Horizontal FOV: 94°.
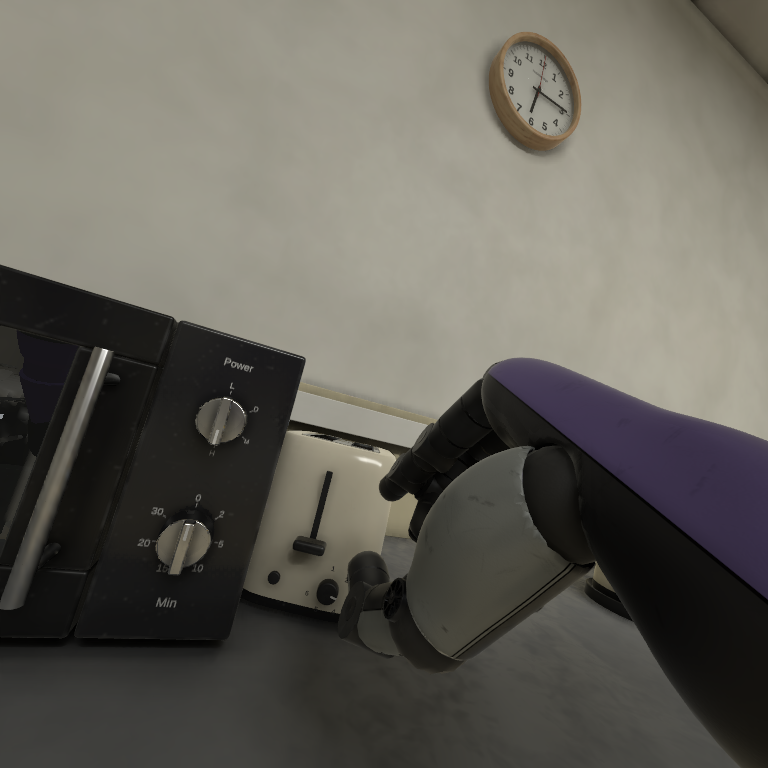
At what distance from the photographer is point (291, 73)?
2.514 feet

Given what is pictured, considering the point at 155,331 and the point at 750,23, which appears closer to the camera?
the point at 155,331

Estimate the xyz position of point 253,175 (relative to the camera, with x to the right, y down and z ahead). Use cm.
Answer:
(-26.8, -42.9, 72.7)

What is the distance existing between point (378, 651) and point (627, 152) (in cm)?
157.5

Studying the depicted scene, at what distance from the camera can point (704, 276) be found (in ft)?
4.301

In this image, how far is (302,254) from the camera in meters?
0.757

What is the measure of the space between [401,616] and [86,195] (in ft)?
2.720

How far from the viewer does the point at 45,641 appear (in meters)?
0.272

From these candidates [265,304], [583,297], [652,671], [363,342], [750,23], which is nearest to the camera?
[652,671]

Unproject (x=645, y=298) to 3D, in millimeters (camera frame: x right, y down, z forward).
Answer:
(871, -285, 1178)

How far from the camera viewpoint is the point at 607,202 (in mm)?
1129

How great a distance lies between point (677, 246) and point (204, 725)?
170.6 centimetres

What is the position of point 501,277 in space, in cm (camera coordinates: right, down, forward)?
(31.8, -28.8, 95.6)

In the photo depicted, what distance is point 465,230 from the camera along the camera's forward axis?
3.014ft

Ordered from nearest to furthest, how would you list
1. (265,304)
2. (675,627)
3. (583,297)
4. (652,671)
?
(675,627) → (652,671) → (265,304) → (583,297)

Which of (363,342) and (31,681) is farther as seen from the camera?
(363,342)

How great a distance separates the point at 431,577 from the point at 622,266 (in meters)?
1.337

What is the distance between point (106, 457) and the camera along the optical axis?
27.4 centimetres

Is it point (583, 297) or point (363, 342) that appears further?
point (583, 297)

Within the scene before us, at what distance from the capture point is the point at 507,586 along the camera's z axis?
0.118 metres

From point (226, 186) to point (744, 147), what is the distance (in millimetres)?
2038

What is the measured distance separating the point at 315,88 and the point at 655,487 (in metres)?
1.000

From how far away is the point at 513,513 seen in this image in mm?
116
